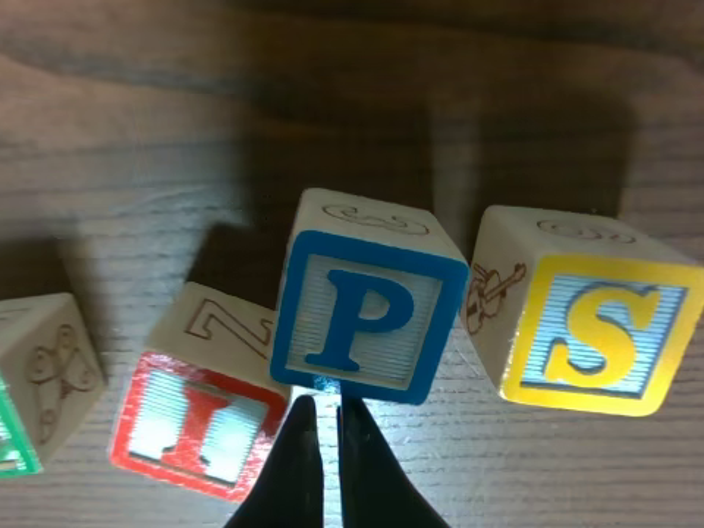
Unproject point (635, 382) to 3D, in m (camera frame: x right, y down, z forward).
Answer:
(0.051, 0.021, 0.089)

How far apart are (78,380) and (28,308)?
0.067 ft

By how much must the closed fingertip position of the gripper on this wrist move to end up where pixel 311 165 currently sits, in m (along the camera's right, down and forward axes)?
(-0.001, -0.056, 0.008)

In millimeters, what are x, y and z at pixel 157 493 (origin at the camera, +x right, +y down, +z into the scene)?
(-56, 67, 134)

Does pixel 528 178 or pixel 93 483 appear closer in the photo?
pixel 528 178

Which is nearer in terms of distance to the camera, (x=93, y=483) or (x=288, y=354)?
(x=288, y=354)

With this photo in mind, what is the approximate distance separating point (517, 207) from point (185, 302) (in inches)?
2.96

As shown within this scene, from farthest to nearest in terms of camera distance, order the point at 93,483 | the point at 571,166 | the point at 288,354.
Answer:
the point at 93,483
the point at 571,166
the point at 288,354

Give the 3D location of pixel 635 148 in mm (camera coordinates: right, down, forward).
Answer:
(59, -24, 104)

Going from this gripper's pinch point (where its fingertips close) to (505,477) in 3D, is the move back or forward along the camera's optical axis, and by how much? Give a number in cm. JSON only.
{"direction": "forward", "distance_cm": 4.0}

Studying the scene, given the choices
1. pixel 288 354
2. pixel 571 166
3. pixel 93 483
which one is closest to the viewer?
pixel 288 354

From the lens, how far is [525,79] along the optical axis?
9.8 centimetres

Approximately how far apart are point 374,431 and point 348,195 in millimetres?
50

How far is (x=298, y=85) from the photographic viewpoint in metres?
0.096

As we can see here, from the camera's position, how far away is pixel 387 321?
8.3cm

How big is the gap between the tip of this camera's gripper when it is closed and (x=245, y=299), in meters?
0.036

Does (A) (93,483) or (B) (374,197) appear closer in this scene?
(B) (374,197)

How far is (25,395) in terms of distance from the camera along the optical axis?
0.294 ft

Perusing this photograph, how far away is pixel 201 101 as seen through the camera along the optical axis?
0.097 metres

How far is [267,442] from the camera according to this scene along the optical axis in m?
0.091

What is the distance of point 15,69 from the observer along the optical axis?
3.64 inches

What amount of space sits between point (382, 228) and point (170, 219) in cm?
5.0

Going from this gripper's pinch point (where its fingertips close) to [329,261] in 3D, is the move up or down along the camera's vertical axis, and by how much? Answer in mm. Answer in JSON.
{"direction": "up", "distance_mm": 35}

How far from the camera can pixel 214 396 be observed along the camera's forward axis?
0.087 meters

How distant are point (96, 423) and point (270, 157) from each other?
0.288ft

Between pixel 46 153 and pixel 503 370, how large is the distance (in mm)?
104

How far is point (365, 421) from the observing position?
0.080 meters
